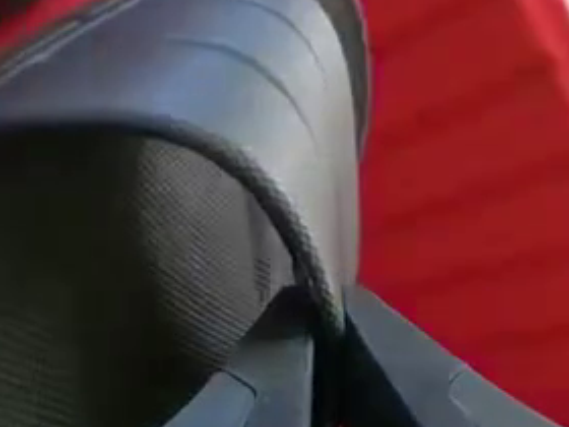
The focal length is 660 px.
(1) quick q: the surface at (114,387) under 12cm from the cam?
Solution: Nope.
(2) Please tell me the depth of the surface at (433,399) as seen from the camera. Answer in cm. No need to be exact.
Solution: ~7cm.
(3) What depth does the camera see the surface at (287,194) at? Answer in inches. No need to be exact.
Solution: ~4in.
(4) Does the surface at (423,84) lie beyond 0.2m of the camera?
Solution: Yep.
